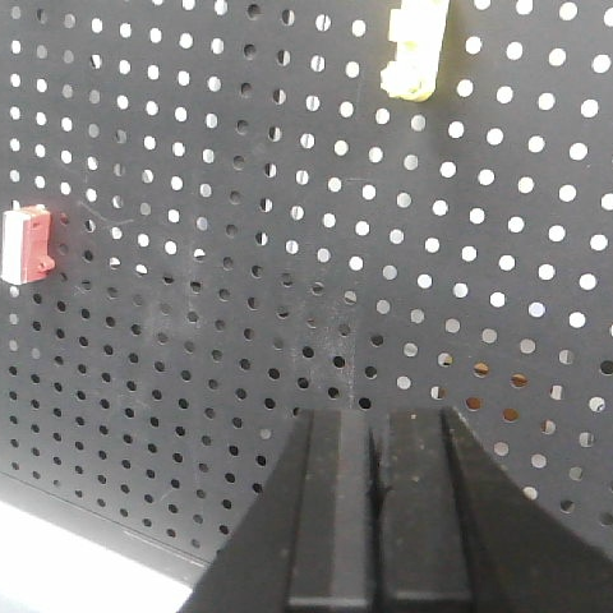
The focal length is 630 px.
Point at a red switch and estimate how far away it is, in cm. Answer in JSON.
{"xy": [26, 244], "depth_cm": 32.3}
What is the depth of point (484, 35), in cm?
24.8
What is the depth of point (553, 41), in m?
0.241
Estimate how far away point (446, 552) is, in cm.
7.6
